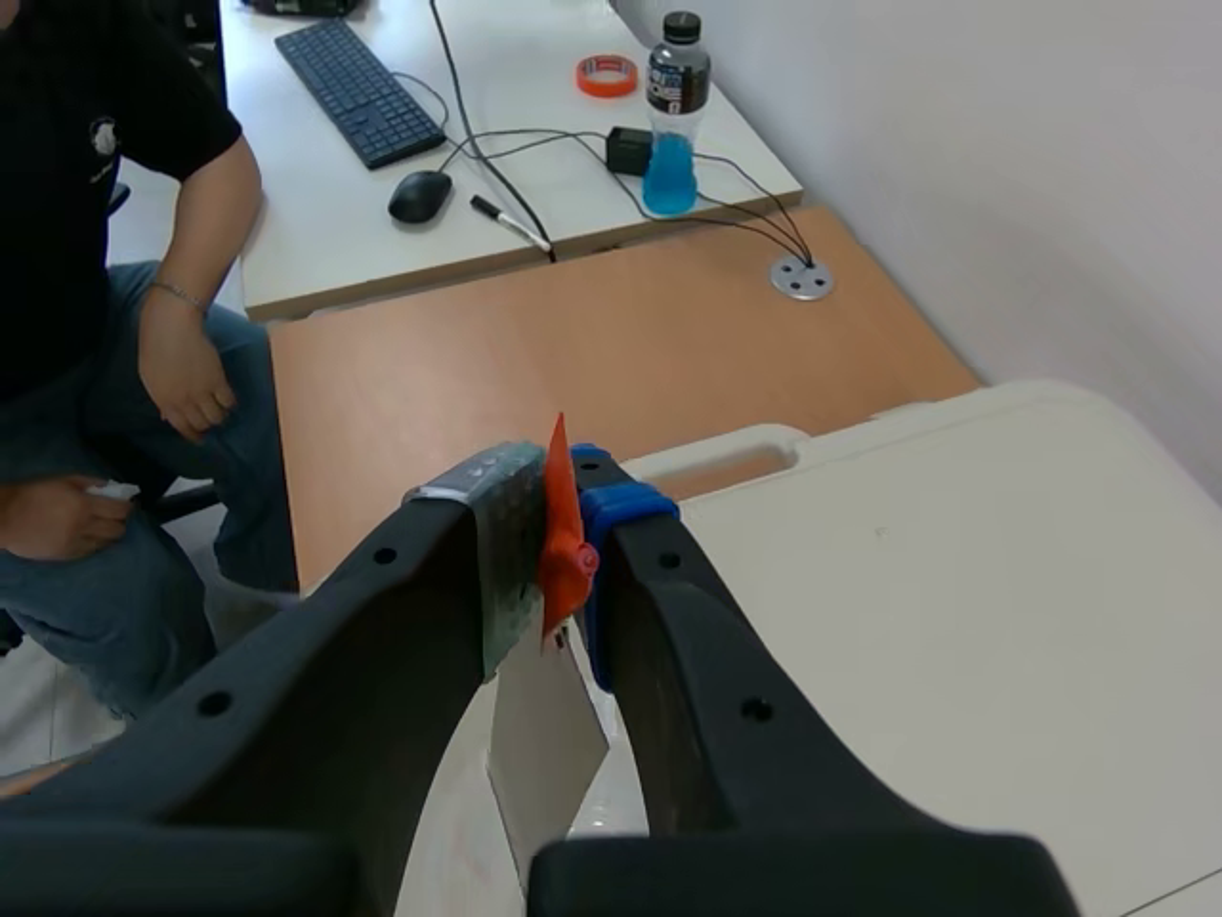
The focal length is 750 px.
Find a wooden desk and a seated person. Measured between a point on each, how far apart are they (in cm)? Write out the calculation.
Wooden desk: at (631, 354), depth ≈ 80.0 cm
Seated person: at (54, 211), depth ≈ 74.2 cm
Gap across the image ≈ 59.8 cm
Depth gap = 80.0 − 74.2 = 5.8 cm
Straight-line distance = √(gap across the image² + depth gap²) = √(59.8² + 5.8²) = 60.1 cm
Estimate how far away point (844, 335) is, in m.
0.820
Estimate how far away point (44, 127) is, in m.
0.700
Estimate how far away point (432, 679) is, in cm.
9.4
